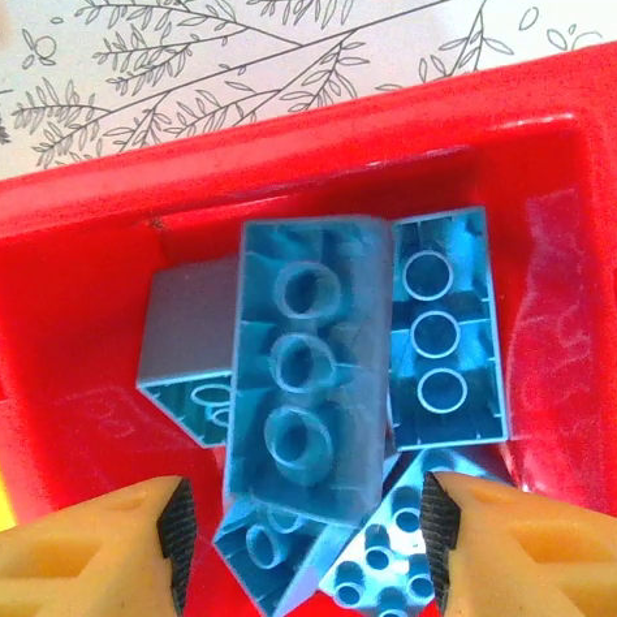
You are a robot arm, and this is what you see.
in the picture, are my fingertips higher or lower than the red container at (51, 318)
The fingertips are lower in the picture.

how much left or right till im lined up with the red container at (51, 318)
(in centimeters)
It's 5.4 cm left.

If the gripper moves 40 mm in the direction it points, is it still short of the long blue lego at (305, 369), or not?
No.

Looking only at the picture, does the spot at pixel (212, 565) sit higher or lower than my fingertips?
In the picture, the spot at pixel (212, 565) appears lower than the fingertips.

